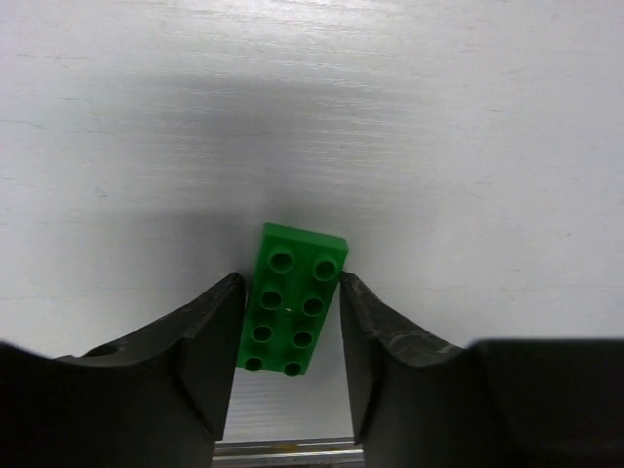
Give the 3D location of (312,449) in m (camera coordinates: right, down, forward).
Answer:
(0.004, 0.113, 0.202)

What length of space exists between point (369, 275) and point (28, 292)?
0.131 m

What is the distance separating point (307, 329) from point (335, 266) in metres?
0.030

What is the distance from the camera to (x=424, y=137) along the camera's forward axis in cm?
13.2

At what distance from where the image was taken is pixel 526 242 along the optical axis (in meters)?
0.155

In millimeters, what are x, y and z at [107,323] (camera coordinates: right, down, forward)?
(-79, 34, 153)

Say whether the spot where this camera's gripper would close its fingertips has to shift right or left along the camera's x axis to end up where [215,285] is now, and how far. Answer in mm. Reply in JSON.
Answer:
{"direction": "left", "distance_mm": 24}

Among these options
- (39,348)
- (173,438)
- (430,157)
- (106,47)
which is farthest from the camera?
(39,348)

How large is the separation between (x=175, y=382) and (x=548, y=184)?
14.6 centimetres

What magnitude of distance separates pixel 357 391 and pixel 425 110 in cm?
9.2

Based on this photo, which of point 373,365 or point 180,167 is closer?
point 373,365

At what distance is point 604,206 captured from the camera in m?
0.152

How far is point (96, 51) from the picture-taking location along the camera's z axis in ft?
0.362

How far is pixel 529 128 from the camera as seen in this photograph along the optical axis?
5.27 inches

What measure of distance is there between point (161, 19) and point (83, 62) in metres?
0.027

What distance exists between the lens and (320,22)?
0.113m

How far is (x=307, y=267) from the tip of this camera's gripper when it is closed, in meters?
0.013

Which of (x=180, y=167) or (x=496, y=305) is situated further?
(x=496, y=305)

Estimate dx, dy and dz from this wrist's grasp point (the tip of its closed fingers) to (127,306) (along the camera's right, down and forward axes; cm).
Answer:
(-6.5, 1.1, 0.1)

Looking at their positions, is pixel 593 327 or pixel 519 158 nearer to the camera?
pixel 519 158

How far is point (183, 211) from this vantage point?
135 millimetres

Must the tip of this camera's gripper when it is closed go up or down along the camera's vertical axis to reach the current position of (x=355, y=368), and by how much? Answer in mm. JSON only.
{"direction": "down", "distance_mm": 20}

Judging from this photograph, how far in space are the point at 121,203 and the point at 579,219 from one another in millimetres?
176

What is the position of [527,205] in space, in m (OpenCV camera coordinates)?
(0.087, -0.013, 0.148)

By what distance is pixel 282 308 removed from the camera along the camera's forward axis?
147 mm

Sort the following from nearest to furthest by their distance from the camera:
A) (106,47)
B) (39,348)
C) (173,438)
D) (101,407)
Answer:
(101,407)
(173,438)
(106,47)
(39,348)

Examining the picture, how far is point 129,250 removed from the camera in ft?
0.458
